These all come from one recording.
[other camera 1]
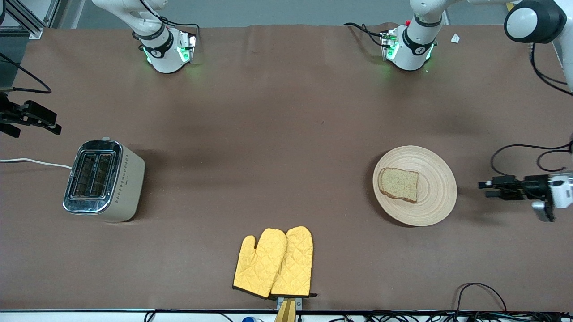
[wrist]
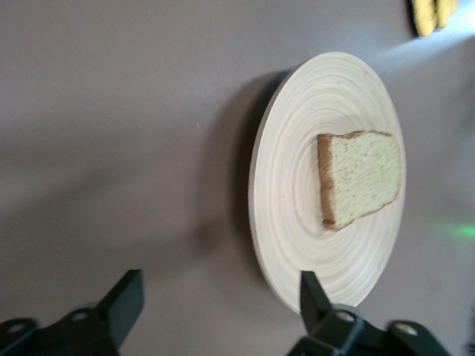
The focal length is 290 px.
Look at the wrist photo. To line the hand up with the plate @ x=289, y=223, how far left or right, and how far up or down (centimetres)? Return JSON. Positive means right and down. {"right_cm": 6.3, "down_cm": -0.4}
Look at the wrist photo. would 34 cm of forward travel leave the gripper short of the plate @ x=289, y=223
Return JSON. {"answer": false}
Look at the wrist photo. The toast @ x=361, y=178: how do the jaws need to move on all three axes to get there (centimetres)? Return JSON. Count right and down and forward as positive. {"right_cm": 16.7, "down_cm": -4.8, "forward_cm": 21.0}
